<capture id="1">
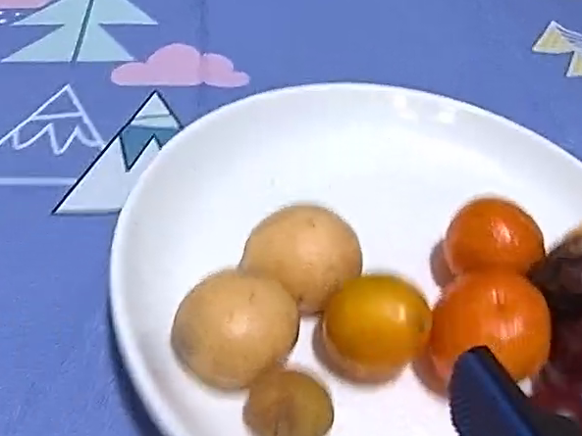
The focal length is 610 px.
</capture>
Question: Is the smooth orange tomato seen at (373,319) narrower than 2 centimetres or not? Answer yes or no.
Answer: no

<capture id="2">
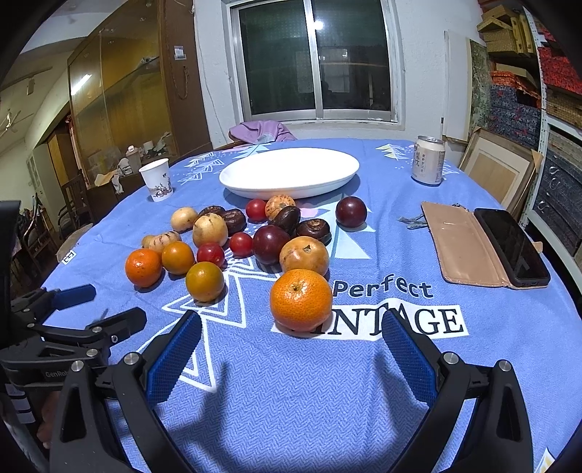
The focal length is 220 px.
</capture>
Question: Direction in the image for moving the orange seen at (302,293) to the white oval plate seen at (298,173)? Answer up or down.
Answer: up

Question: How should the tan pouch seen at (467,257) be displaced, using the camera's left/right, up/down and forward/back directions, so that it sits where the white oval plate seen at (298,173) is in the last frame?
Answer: left: 19.0 centimetres, up: 15.8 centimetres and forward: 22.8 centimetres

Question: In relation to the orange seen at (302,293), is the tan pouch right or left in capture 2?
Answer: right

